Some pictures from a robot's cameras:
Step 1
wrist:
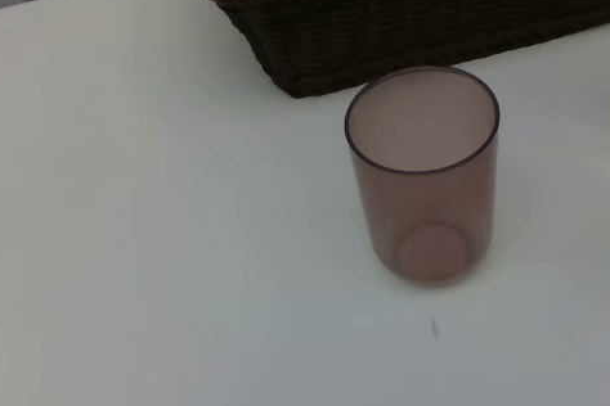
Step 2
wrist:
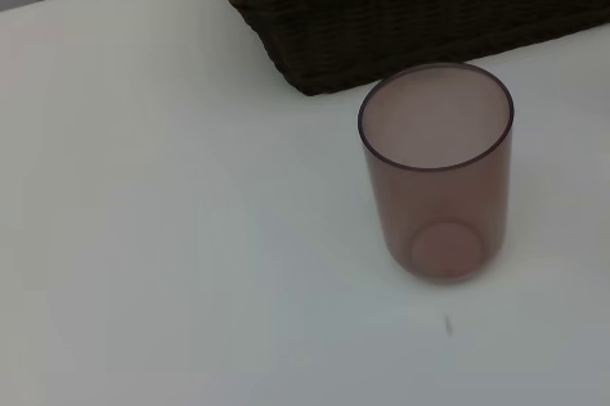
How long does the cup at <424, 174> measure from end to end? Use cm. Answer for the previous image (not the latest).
around 10.5 centimetres
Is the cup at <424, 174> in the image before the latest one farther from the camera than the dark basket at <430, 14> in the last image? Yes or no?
no
